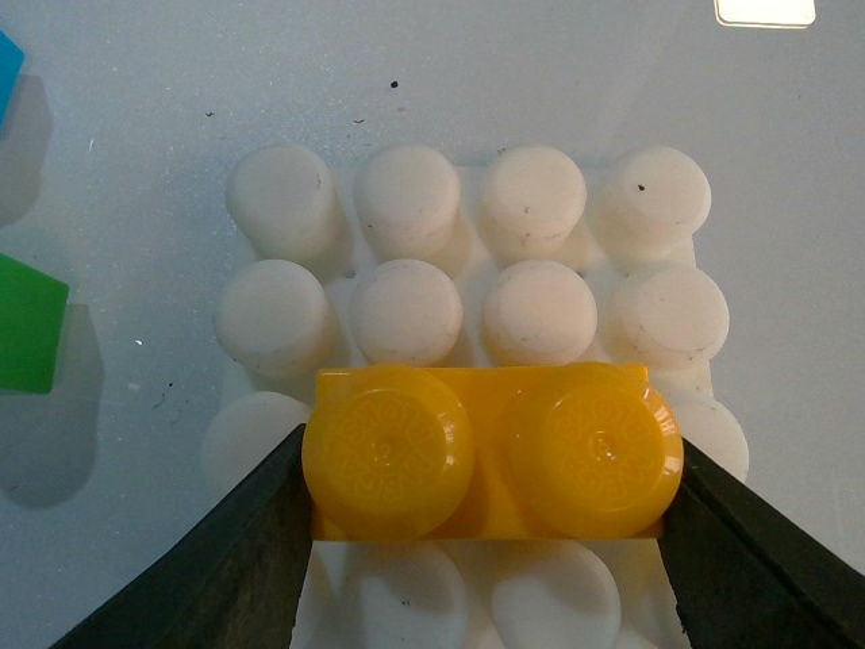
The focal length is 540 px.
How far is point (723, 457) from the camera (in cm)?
11.1
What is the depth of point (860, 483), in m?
0.138
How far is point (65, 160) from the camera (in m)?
0.156
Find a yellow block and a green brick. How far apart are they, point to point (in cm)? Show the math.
Yellow block: at (565, 452), depth ~ 7.9 cm
Green brick: at (31, 296), depth ~ 12.9 cm
Offset in the image plane ~ 11.9 cm
Depth offset = 12.9 - 7.9 = 5.0 cm
Straight-line distance = sqrt(offset in the image plane**2 + depth offset**2) = sqrt(11.9**2 + 5.0**2) = 12.9 cm
